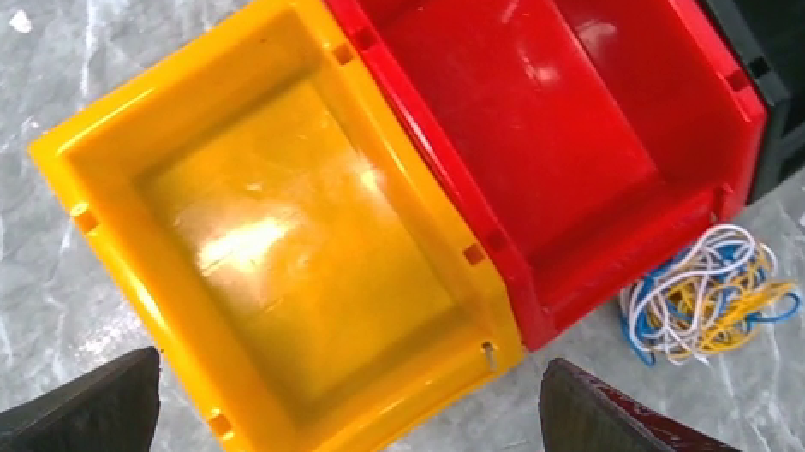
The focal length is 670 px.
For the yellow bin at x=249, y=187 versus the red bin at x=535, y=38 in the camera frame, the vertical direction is down.
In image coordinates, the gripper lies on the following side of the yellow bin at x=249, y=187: right.
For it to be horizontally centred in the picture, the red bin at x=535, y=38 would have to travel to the left.
